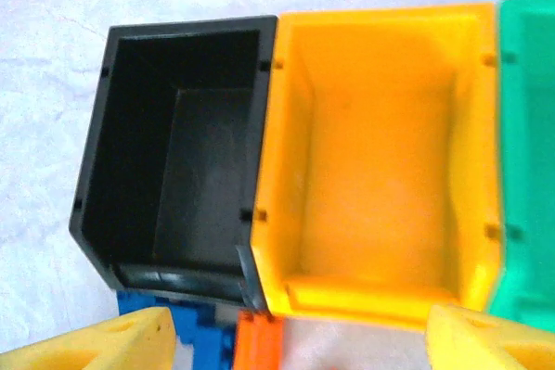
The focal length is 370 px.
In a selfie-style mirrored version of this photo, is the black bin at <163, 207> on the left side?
no
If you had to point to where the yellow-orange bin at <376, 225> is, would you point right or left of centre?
right
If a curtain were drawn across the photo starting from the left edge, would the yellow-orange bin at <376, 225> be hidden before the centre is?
no
